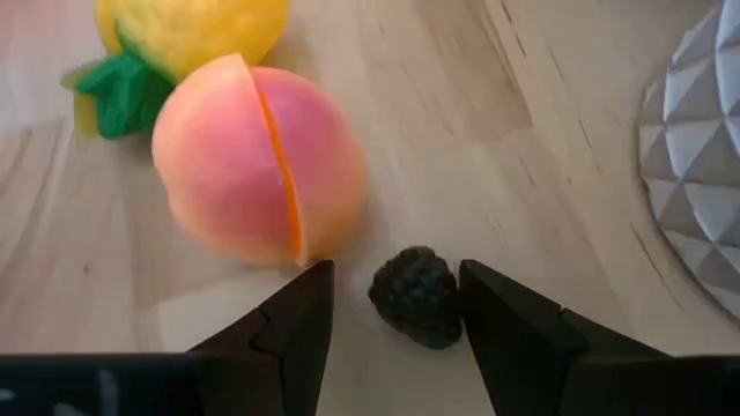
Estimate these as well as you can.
the pink-red fruit L/R of the fingertips: Left.
the small dark berry lateral offset from jaws: Right by 0.002 m.
Wrist-cam up/down from the gripper's centerline toward the pink-red fruit: Up.
the pink-red fruit z distance from camera: 0.083 m.
